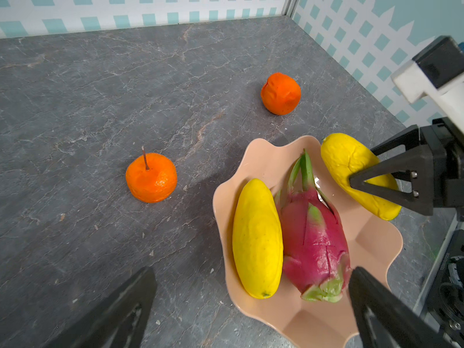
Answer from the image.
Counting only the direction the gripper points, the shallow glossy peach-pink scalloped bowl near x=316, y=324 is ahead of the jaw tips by 57mm.
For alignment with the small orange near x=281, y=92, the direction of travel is right.
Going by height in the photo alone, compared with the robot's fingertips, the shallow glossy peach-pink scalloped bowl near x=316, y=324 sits lower.
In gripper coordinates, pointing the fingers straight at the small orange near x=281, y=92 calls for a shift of 63mm to the right and 44mm up.
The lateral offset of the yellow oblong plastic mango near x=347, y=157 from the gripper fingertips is 123mm to the right.
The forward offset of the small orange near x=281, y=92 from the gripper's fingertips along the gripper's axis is 322mm.
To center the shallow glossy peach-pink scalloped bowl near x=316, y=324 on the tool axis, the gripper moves 73mm to the right and 150mm down.
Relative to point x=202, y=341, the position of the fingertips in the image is higher.
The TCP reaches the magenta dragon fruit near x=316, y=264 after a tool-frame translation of 69mm to the right, 82mm down and 74mm forward.
